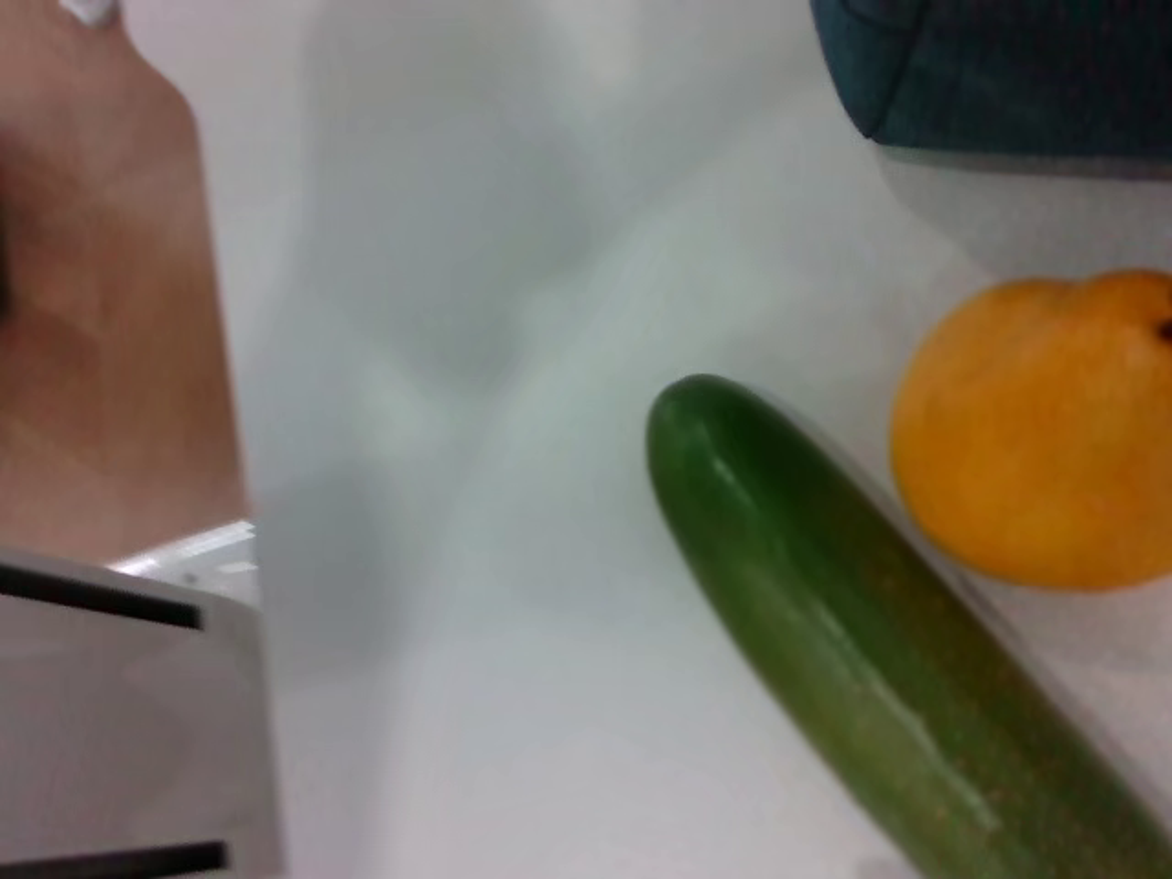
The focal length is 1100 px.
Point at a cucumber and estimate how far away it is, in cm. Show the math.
Position in the image: (942, 737)
Opposite edges: (806, 734), (956, 599)
Size in pixels = √((956 − 806)² + (734 − 599)²) = 202 px
Real size ≈ 4.7 cm
Depth = focal length × real size ÷ size in pixels = 1100 × 4.7 ÷ 202 = 25.6 cm
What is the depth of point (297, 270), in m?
0.37
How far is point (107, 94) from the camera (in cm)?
167.7
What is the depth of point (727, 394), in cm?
28.3
